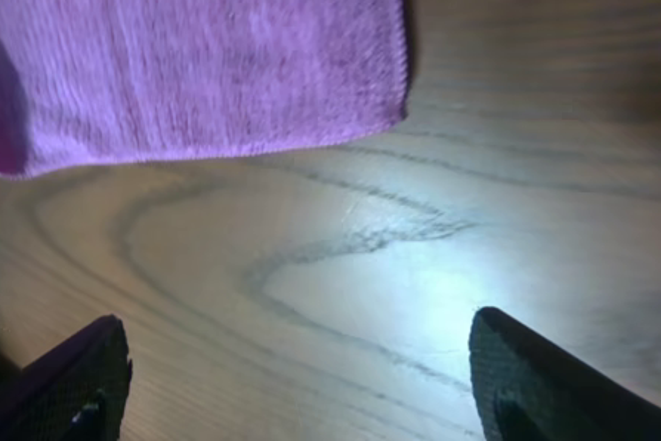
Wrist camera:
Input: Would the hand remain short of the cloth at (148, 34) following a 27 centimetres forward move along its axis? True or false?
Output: false
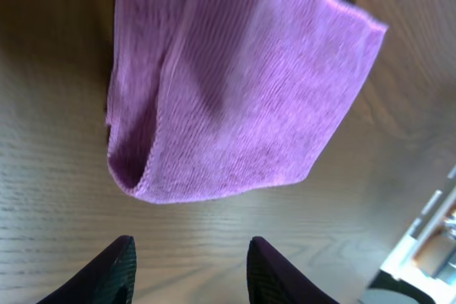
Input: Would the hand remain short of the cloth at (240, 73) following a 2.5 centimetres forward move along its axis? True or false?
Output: true
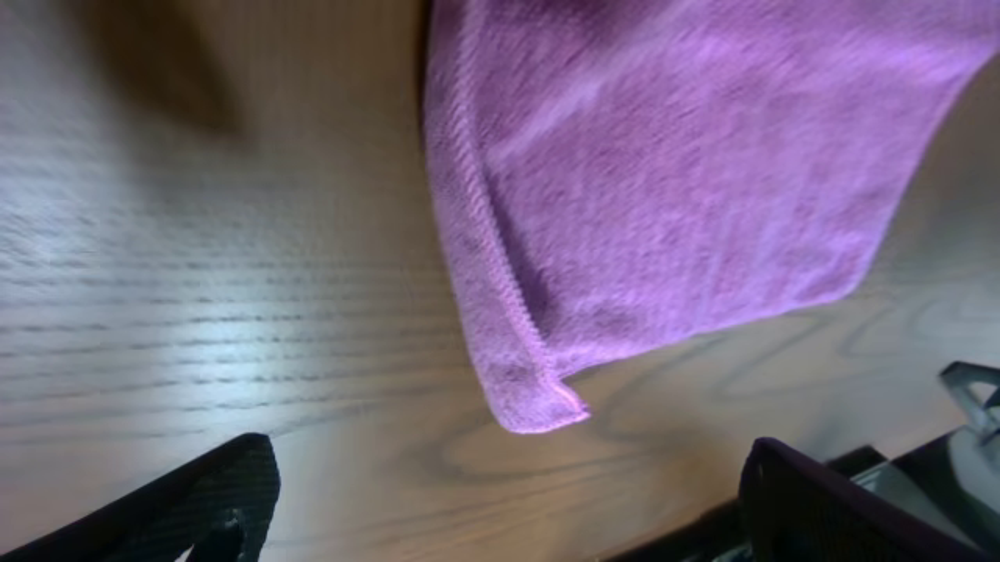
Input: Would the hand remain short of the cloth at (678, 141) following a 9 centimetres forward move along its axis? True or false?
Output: true
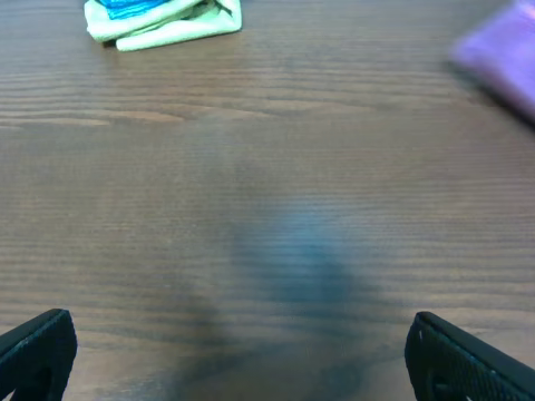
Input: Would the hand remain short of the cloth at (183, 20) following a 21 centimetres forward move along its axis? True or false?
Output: true
